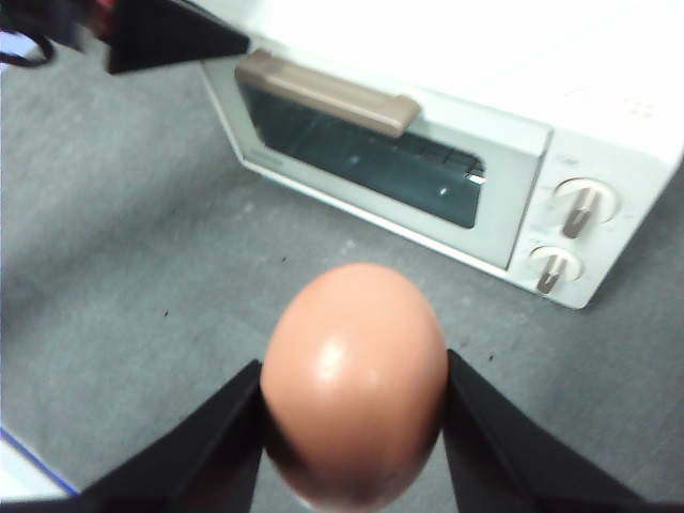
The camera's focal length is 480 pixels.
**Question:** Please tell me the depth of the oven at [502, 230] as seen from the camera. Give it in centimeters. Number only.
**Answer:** 36.9

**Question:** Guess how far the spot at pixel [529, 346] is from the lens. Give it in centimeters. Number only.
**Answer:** 40.5

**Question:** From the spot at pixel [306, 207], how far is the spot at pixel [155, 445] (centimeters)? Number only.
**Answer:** 43.6

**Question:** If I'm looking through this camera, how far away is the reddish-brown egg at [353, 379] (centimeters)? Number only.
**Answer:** 9.1

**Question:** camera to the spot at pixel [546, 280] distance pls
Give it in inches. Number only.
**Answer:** 13.8

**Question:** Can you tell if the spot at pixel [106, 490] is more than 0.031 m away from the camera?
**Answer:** Yes

